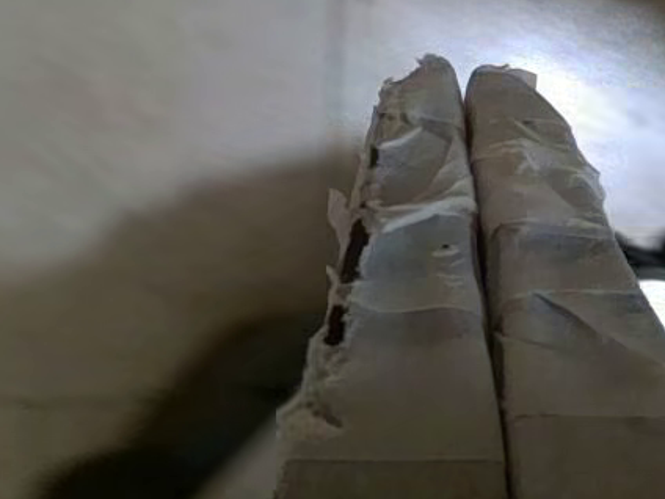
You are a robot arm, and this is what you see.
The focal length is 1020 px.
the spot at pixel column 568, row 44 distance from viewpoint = 66.3 centimeters.
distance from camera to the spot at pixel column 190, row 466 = 45.8 centimeters.
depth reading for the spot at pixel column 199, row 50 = 63.8 centimeters.
